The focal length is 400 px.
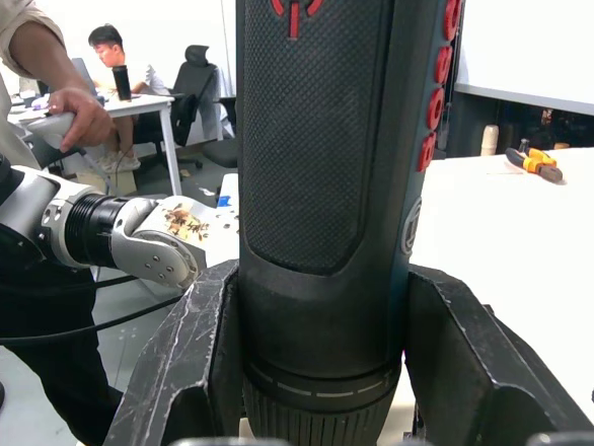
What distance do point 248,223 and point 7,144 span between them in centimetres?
65.8

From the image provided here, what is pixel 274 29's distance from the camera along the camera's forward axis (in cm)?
6.1

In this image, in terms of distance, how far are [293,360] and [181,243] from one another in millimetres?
202

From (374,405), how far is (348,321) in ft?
0.077

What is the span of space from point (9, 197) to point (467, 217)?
0.468m

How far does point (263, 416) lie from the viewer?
0.287ft

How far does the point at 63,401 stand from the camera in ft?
2.716

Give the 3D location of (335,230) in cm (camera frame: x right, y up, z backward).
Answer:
(0.6, -0.1, -6.7)

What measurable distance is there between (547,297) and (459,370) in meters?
0.336

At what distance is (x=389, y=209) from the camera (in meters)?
0.067

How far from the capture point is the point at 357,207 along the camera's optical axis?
66mm

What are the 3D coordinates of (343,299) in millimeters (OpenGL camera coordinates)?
(8, -14, -72)

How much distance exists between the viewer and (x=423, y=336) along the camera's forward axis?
0.078 m

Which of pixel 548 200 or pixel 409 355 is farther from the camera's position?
pixel 548 200

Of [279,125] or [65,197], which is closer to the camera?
[279,125]

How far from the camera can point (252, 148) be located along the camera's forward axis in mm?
69

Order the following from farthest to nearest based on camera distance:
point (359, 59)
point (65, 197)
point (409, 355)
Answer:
point (65, 197), point (409, 355), point (359, 59)

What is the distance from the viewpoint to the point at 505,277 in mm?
372

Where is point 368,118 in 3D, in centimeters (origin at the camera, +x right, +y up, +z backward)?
(1.1, 1.6, -6.1)

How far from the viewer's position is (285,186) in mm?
67

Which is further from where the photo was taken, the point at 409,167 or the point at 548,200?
the point at 548,200

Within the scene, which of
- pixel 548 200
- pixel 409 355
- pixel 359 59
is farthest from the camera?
pixel 548 200

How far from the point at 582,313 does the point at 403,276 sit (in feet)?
1.061
